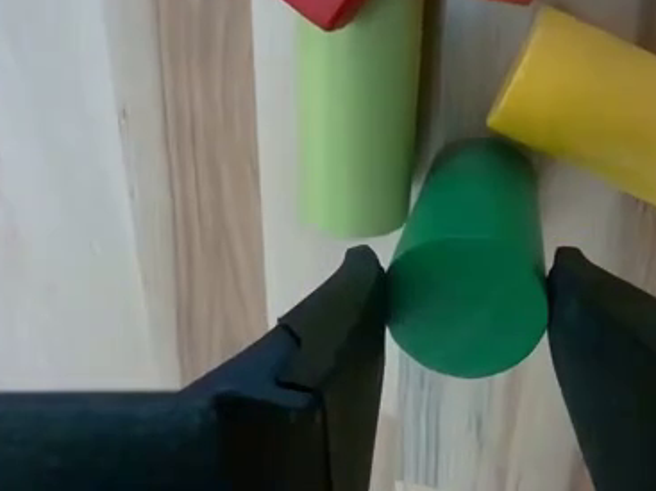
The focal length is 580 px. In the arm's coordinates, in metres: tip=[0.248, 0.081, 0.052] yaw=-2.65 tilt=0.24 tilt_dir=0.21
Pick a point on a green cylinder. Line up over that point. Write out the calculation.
Green cylinder: at (469, 281)
Going straight down, the gripper lands at: (463, 279)
Error right in the image ≈ 0.002 m
Error up in the image ≈ 0.004 m
Image right, in the arm's axes = (cos(yaw), sin(yaw)) = (cos(-2.65), sin(-2.65)) = (-0.882, -0.472)
Image up, in the arm's axes = (-sin(yaw), cos(yaw)) = (0.472, -0.882)
Move = error right × image right + error up × image up = 0.002 × (-0.882, -0.472) + 0.004 × (0.472, -0.882) = (0.000, -0.004) m
New position = tip + move = (0.248, 0.081) + (0.000, -0.004) = (0.248, 0.077) m
Distance to move = √(0.000² + (-0.004)²) = 0.004 m
Already lined up (within 0.02 m)? 0.004 < 0.02, so yes
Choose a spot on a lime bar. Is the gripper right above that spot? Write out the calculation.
Lime bar: at (356, 102)
Going straight down, the gripper lands at: (463, 279)
Error right in the image ≈ -0.026 m
Error up in the image ≈ 0.030 m
Image right, in the arm's axes = (cos(yaw), sin(yaw)) = (cos(-2.65), sin(-2.65)) = (-0.882, -0.472)
Image up, in the arm's axes = (-sin(yaw), cos(yaw)) = (0.472, -0.882)
Move = error right × image right + error up × image up = -0.026 × (-0.882, -0.472) + 0.030 × (0.472, -0.882) = (0.037, -0.014) m
New position = tip + move = (0.248, 0.081) + (0.037, -0.014) = (0.285, 0.067) m
Distance to move = √(0.037² + (-0.014)²) = 0.040 m
Lined up (within 0.02 m)? 0.040 ≥ 0.02, so no
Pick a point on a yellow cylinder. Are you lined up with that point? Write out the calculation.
Yellow cylinder: at (646, 120)
Going straight down, the gripper lands at: (463, 279)
Error right in the image ≈ 0.034 m
Error up in the image ≈ 0.027 m
Image right, in the arm's axes = (cos(yaw), sin(yaw)) = (cos(-2.65), sin(-2.65)) = (-0.882, -0.472)
Image up, in the arm's axes = (-sin(yaw), cos(yaw)) = (0.472, -0.882)
Move = error right × image right + error up × image up = 0.034 × (-0.882, -0.472) + 0.027 × (0.472, -0.882) = (-0.017, -0.040) m
New position = tip + move = (0.248, 0.081) + (-0.017, -0.040) = (0.231, 0.041) m
Distance to move = √((-0.017)² + (-0.040)²) = 0.043 m
Lined up (within 0.02 m)? 0.043 ≥ 0.02, so no
